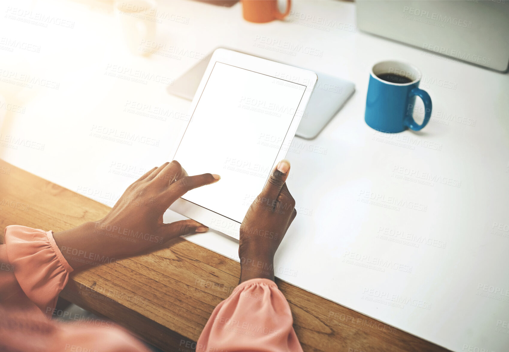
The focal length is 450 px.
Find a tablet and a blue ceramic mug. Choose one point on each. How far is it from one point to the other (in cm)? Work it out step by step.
Tablet: at (238, 133), depth: about 53.7 cm
Blue ceramic mug: at (395, 98), depth: about 55.9 cm
Offset in the image plane: about 20.2 cm
Depth offset = 55.9 - 53.7 = 2.2 cm
Straight-line distance = sqrt(offset in the image plane^2 + depth offset^2) = sqrt(20.2^2 + 2.2^2) = 20.3 cm
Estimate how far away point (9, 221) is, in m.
0.513
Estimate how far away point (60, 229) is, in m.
0.508
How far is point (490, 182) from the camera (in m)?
0.543
